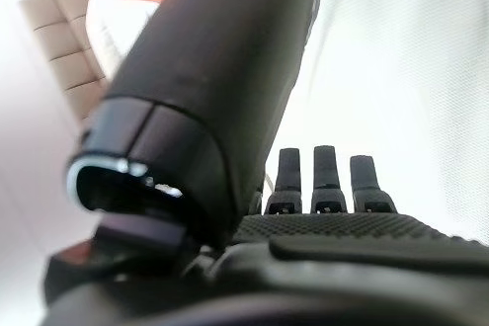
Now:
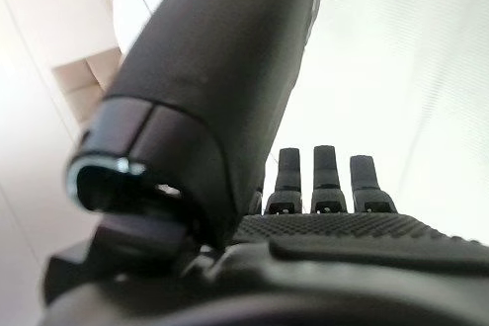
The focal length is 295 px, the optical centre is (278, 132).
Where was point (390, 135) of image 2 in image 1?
[311, 81]
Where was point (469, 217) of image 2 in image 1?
[362, 149]
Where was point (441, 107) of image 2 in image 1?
[345, 57]
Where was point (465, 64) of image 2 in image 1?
[363, 21]
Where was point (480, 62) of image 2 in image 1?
[373, 20]
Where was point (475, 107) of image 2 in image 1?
[368, 58]
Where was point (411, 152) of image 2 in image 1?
[325, 95]
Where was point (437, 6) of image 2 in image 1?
out of view
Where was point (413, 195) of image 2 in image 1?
[326, 131]
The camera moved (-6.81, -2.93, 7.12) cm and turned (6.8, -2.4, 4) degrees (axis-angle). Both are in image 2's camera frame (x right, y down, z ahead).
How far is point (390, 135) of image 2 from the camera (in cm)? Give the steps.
Match in image 1: (311, 81)
Lens distortion: small
Without the rotation = (311, 81) rotated by (-6.8, 2.4, -4) degrees = (321, 114)
Disparity in x = 321 - 390 = -69 px
Pixels from centre = 321 - 278 = 43 px
Depth = (focal length · move right - pixels from centre · move ahead) / disparity = (295 · (-6.81) - 43 · 7.12) / (-69) = (-2008.95 - 306.16) / (-69) = -2315.11 / (-69) = 33.6 cm
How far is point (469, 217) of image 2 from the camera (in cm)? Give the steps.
Match in image 1: (362, 149)
Lens distortion: small
Without the rotation = (362, 149) rotated by (-6.8, 2.4, -4) degrees = (379, 178)
Disparity in x = 379 - 469 = -90 px
Pixels from centre = 379 - 278 = 101 px
Depth = (focal length · move right - pixels from centre · move ahead) / disparity = (295 · (-6.81) - 101 · 7.12) / (-90) = (-2008.95 - 719.12) / (-90) = -2728.07 / (-90) = 30.3 cm
